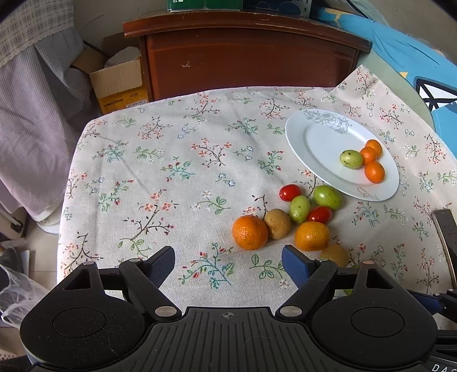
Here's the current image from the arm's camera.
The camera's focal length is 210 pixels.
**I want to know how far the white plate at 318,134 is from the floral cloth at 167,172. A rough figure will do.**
Roughly 24 cm

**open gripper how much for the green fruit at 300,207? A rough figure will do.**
Roughly 2 cm

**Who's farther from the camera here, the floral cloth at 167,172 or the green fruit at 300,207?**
The floral cloth

